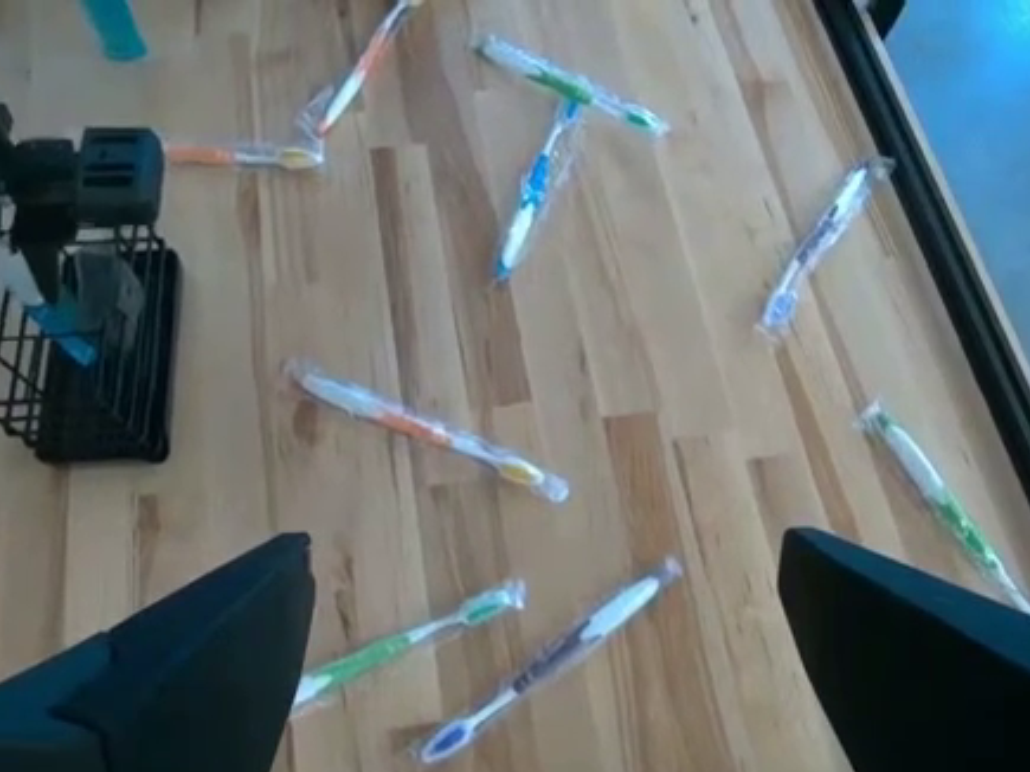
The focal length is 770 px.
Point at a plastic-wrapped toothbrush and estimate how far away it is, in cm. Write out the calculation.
Pixel: (602, 623)
Opposite edges: (422, 762), (680, 564)
Span in the image = √((680 - 422)² + (762 - 564)²) = 325 px
Actual span ≈ 19.7 cm
Depth = focal length × actual span / span in the image = 770 × 19.7 / 325 = 46.7 cm
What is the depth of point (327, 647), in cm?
46.5
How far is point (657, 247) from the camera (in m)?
0.577
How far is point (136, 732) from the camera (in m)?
0.061
